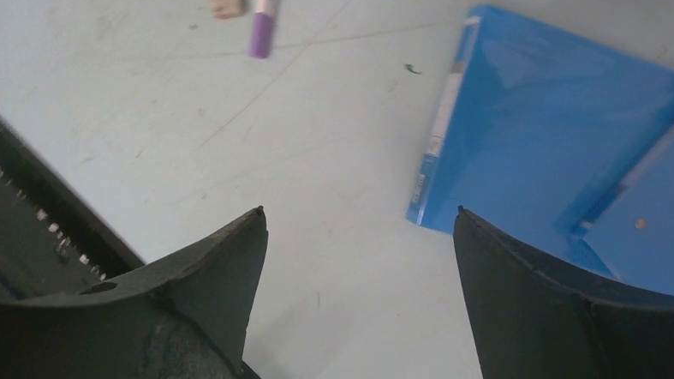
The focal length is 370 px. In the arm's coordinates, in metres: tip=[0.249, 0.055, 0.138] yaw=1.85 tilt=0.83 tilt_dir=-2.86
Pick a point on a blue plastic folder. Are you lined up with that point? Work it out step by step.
Blue plastic folder: pixel (563, 117)
Going straight down, the gripper lands at: (361, 184)
Offset right in the picture ≈ 0.146 m
Offset up in the picture ≈ 0.049 m
Picture right, in the arm's axes = (cos(yaw), sin(yaw)) = (cos(1.85), sin(1.85)) = (-0.276, 0.961)
Picture up, in the arm's axes = (-sin(yaw), cos(yaw)) = (-0.961, -0.276)
Move = offset right × picture right + offset up × picture up = 0.146 × (-0.276, 0.961) + 0.049 × (-0.961, -0.276) = (-0.087, 0.127) m
Target = tip + move = (0.249, 0.055) + (-0.087, 0.127) = (0.162, 0.182) m
Length of the move = √((-0.087)² + 0.127²) = 0.154 m
Lined up (within 0.02 m)? 0.154 ≥ 0.02, so no
